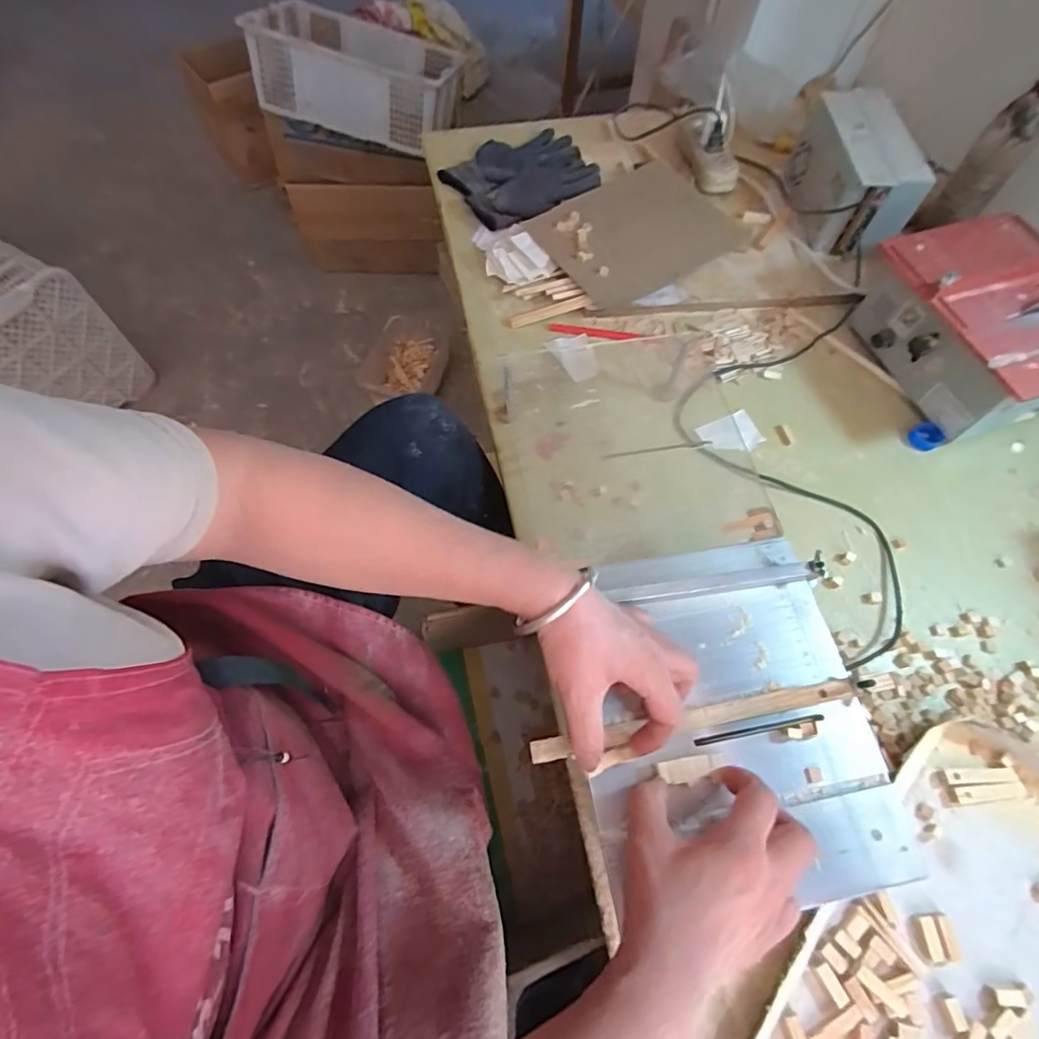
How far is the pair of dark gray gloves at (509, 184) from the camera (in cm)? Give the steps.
Endpoints: (437, 172), (600, 182)
True size ≈ 24.2 cm
Size in the image = sqrt((600 - 437)^2 + (182 - 172)^2) = 163 px
Focal length ≈ 530 px
Distance from the camera = focal length * true size / size in the image = 530 * 24.2 / 163 = 78.7 cm
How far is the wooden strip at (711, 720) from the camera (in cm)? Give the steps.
Endpoints: (530, 755), (855, 685)
True size ≈ 25.5 cm
Size in the image = sqrt((855 - 530)^2 + (755 - 685)^2) = 332 px
Distance from the camera = focal length * true size / size in the image = 530 * 25.5 / 332 = 40.7 cm
